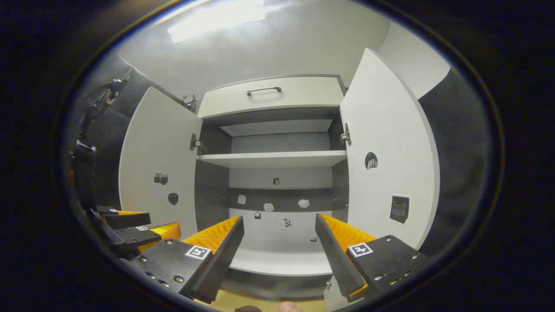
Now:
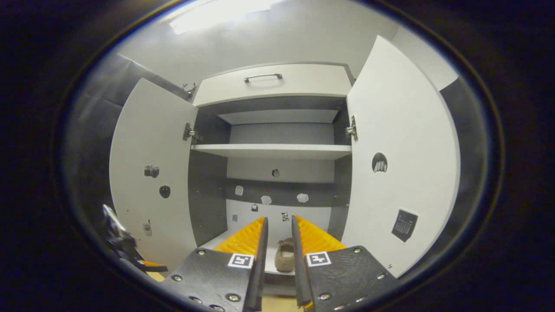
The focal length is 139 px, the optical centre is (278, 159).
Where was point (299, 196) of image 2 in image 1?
[300, 202]
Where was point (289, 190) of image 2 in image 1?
[290, 196]
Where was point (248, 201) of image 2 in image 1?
[251, 209]
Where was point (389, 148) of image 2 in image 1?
[378, 147]
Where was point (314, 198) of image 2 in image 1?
[315, 203]
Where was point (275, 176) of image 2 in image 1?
[276, 184]
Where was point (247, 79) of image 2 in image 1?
[249, 92]
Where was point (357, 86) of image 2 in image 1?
[349, 96]
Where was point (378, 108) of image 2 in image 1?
[367, 114]
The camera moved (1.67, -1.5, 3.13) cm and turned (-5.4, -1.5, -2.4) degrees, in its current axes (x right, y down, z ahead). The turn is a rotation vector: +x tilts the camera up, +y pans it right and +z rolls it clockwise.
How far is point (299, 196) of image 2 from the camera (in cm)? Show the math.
Match in image 1: (300, 202)
Lens distortion: too large to triangulate
Depth by eye ≈ 59.4 cm
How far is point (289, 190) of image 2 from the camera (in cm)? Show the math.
Match in image 1: (290, 196)
Lens distortion: too large to triangulate
Depth by eye ≈ 60.4 cm
